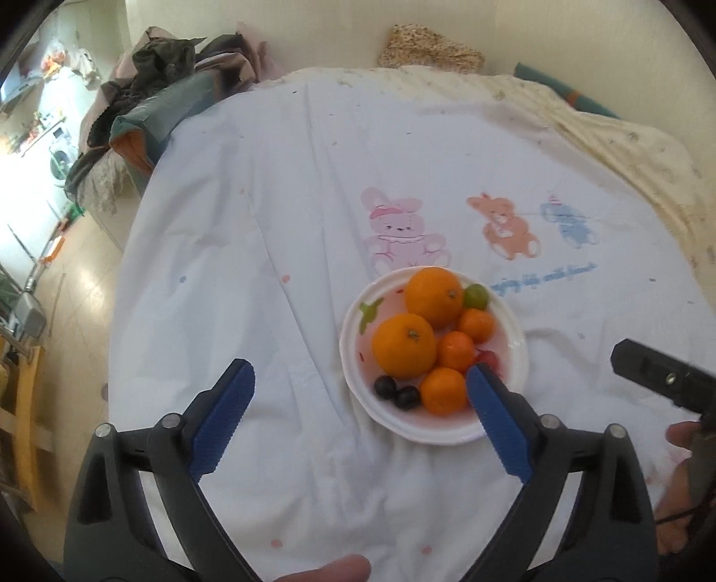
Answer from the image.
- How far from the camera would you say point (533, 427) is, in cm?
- about 6.4 cm
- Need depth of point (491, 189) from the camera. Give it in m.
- about 0.422 m
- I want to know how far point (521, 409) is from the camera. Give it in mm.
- about 73 mm
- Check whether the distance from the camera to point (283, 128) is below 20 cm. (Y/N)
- N
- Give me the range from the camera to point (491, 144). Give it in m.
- about 0.526 m
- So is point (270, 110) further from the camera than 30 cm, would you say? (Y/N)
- Y
